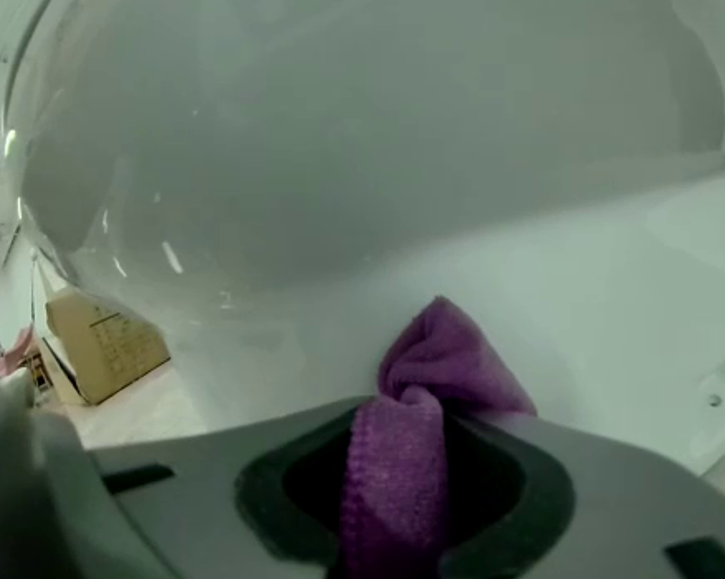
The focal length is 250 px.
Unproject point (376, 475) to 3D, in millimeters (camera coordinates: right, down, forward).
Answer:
(3, 61, 73)

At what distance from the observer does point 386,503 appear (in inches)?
2.70

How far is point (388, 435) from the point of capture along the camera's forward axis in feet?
0.27

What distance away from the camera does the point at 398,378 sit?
0.354 ft

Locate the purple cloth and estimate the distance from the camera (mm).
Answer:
[424, 397], 95 mm

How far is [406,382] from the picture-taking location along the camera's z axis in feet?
0.35

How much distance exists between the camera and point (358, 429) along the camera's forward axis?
82 mm

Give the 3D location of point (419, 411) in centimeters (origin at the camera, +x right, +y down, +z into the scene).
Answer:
(2.0, 4.6, 8.8)

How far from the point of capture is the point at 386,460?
7.6 cm

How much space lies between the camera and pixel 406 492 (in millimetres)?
71

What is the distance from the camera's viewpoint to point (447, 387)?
0.10m
